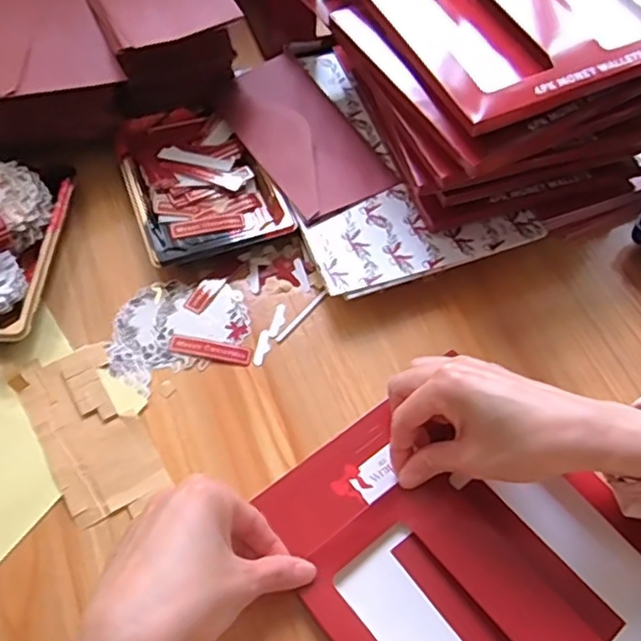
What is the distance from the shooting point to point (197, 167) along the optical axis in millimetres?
542

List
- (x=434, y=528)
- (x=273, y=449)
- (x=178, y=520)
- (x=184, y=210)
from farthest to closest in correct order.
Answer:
(x=184, y=210) > (x=273, y=449) > (x=434, y=528) > (x=178, y=520)

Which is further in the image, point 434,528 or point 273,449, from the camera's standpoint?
point 273,449

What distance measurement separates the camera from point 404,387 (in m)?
0.402

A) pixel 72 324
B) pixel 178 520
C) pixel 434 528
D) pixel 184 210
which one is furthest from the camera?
pixel 184 210

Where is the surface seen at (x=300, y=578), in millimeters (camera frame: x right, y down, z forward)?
(-11, 151, 356)

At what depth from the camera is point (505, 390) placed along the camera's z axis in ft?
1.135

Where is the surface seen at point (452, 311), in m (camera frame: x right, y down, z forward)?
(0.104, -0.007, 0.481)

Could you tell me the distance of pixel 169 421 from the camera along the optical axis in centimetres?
42.8

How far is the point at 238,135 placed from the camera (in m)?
0.541

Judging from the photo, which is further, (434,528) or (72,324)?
(72,324)

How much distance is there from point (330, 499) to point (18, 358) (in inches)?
9.43

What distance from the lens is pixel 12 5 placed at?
0.527m

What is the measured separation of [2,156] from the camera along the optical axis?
21.20 inches

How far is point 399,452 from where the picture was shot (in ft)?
1.289

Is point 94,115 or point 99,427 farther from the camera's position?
point 94,115

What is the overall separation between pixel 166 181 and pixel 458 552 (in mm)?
374

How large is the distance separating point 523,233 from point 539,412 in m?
0.199

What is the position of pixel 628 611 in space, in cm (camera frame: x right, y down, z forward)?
(18.6, 17.6, 35.1)

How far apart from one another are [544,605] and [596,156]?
1.113ft

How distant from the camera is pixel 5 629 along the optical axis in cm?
35.8

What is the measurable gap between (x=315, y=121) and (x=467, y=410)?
30.6 cm

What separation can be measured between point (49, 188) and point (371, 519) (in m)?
0.363
